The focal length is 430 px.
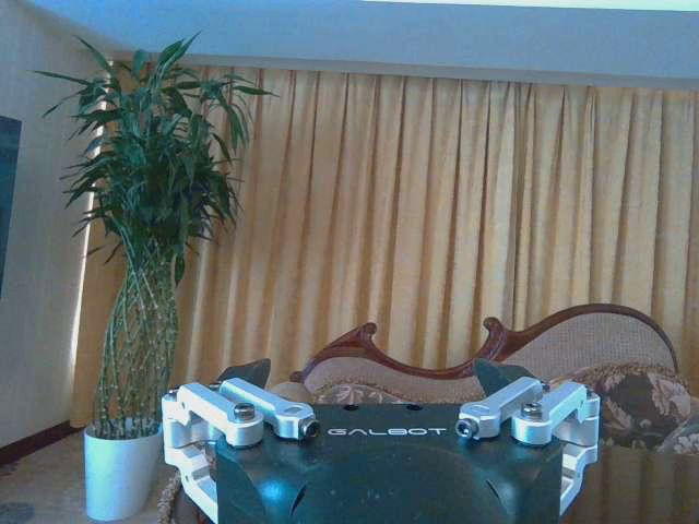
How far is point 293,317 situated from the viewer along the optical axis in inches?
101.59

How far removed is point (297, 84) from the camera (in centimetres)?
264.6

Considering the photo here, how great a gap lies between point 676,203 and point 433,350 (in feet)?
5.38

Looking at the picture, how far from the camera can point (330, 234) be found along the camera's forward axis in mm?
2588

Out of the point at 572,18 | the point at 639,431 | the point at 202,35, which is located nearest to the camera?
the point at 639,431

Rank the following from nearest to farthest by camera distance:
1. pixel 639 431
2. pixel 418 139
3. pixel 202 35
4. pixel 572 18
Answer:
pixel 639 431
pixel 572 18
pixel 202 35
pixel 418 139

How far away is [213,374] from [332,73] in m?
1.94

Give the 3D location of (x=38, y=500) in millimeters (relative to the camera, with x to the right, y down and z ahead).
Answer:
(-1396, 1046, 1914)

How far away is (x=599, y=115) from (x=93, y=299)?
10.659 feet

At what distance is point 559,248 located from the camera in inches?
99.28

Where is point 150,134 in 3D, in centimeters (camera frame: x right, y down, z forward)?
(-87.4, -57.4, 186.3)

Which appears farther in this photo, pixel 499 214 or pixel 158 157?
pixel 499 214

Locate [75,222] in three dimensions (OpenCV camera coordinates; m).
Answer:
(-1.629, -0.264, 2.533)

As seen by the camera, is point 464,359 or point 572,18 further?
point 464,359

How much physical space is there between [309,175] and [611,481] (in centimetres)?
226.3

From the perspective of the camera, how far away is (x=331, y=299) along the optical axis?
258.2 cm

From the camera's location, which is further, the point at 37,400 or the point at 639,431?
the point at 37,400

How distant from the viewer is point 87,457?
1.81m

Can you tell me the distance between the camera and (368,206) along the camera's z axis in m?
2.58

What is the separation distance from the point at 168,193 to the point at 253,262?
31.73 inches

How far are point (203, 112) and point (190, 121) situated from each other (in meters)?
0.53

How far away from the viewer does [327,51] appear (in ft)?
7.66

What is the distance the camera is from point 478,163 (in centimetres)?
252.2
